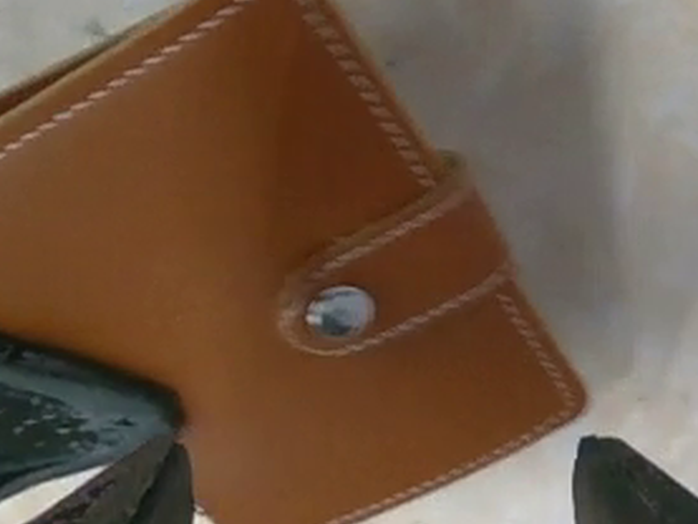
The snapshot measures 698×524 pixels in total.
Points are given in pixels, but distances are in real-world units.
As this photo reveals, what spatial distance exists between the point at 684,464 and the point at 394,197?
3.39 inches

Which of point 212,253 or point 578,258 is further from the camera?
point 578,258

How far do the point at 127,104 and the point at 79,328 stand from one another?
0.04 meters

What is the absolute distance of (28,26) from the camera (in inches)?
10.90

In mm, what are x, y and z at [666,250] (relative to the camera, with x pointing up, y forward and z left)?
(2, 201, -60)

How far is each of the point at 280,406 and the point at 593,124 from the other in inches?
3.10

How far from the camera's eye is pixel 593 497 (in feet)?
0.43

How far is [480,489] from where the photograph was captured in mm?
231

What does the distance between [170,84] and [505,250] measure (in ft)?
0.19

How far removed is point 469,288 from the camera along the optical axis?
17.1 cm

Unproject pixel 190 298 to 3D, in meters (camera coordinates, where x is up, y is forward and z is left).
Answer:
(-0.006, 0.176, 0.025)

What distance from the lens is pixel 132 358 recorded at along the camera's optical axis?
0.18 meters

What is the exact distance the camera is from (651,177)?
0.657 feet

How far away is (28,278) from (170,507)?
57 mm

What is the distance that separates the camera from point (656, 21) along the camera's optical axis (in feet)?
0.64

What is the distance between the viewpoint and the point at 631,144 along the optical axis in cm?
20.1

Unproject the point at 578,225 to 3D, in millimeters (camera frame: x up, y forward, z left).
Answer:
(7, 209, -45)

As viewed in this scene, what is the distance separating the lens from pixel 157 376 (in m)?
0.19

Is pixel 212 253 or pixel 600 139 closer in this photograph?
pixel 212 253

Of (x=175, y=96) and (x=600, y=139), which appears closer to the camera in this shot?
(x=175, y=96)

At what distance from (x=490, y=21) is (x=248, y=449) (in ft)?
0.31
